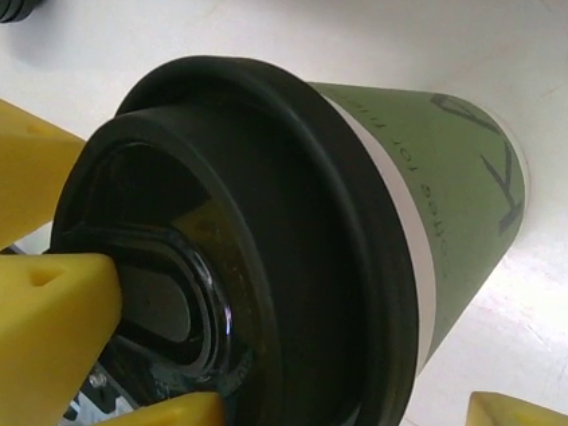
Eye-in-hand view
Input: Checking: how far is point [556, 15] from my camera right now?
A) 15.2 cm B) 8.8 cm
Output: A) 15.2 cm
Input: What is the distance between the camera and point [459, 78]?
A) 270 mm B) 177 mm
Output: B) 177 mm
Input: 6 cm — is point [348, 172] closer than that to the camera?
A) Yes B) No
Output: B) No
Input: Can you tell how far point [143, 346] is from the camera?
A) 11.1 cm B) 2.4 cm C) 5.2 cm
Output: A) 11.1 cm
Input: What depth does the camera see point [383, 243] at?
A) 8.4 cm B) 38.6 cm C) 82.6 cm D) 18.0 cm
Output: A) 8.4 cm
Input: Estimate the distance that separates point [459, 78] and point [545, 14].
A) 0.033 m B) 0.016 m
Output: A) 0.033 m
